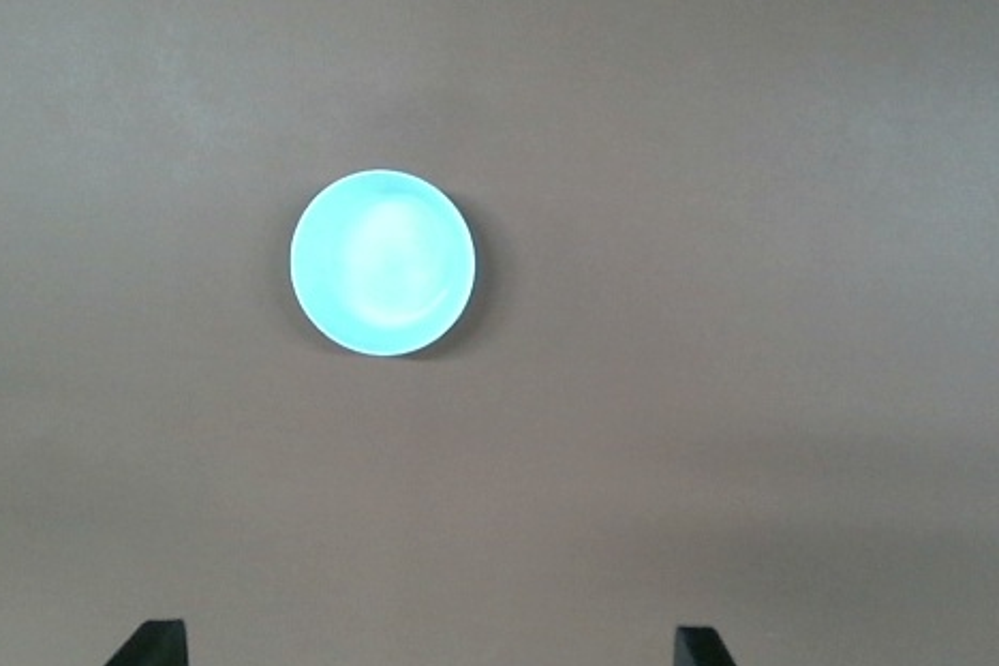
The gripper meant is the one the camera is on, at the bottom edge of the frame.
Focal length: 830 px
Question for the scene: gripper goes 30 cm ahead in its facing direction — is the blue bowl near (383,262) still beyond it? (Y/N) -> Y.
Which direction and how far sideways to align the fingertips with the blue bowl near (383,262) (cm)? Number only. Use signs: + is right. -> -6.1
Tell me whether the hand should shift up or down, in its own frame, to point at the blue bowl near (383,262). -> up
